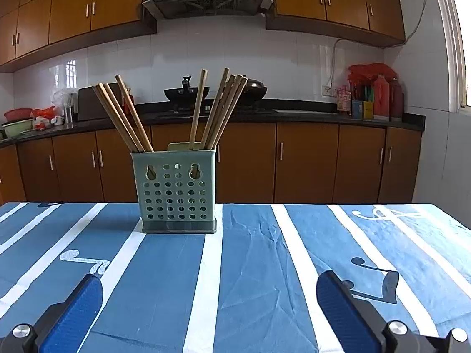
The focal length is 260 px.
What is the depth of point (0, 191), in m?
1.399
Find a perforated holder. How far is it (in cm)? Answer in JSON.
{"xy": [174, 179], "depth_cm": 40.0}
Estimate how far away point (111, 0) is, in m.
1.332
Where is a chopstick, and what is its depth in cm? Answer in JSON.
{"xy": [149, 149], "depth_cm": 37.9}
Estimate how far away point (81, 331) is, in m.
0.086
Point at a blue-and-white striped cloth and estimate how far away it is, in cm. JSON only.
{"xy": [211, 352], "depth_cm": 21.4}
